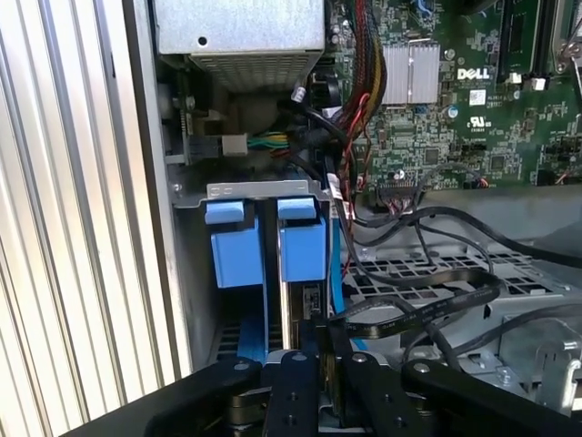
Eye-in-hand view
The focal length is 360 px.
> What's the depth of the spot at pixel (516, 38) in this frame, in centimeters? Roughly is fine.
About 26 centimeters
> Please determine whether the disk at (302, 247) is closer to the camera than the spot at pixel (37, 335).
Yes
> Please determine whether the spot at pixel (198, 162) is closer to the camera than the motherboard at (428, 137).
Yes
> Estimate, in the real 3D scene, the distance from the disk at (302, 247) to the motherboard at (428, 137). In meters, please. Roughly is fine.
About 0.19 meters
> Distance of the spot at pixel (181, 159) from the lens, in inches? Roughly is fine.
About 6 inches
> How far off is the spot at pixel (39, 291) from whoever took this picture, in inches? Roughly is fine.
About 12 inches
